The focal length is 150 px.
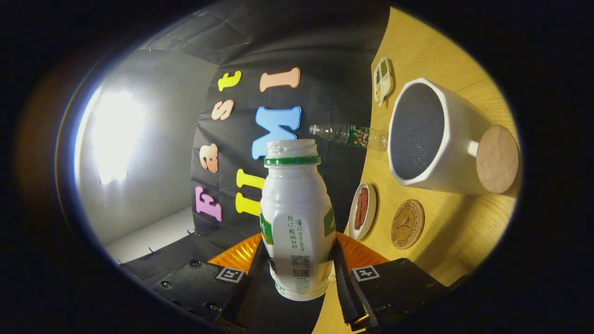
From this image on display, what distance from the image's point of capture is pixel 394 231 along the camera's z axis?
224mm

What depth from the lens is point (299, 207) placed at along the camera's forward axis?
0.090m

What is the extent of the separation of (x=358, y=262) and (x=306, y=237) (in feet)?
0.136

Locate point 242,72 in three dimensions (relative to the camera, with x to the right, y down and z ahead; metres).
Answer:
(-0.378, -0.722, 0.695)

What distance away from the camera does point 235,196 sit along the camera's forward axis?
82.8 cm

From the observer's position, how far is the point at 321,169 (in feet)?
2.251

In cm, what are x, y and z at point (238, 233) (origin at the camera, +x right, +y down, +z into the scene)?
(-42.3, 45.5, 87.1)

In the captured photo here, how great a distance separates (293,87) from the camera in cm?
65.4

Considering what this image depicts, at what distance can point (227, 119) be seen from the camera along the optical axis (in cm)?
76.4

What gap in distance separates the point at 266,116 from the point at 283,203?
28.82 inches

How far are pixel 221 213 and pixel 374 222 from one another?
3.012 feet

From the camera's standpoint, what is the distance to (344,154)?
2.136 ft

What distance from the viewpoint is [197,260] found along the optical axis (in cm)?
6.3

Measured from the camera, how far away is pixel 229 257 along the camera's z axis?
3.30 inches

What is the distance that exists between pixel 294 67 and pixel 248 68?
0.312m

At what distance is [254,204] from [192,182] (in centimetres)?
55.5

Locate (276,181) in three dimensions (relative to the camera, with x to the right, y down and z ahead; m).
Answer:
(-0.016, 0.006, 0.095)

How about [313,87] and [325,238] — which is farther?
[313,87]

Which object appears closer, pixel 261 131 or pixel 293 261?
pixel 293 261

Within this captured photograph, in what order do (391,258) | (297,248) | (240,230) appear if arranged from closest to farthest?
1. (297,248)
2. (391,258)
3. (240,230)

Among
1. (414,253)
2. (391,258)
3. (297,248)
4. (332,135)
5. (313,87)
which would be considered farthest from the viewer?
(313,87)

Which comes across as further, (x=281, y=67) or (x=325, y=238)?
(x=281, y=67)

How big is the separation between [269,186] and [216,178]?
906 millimetres
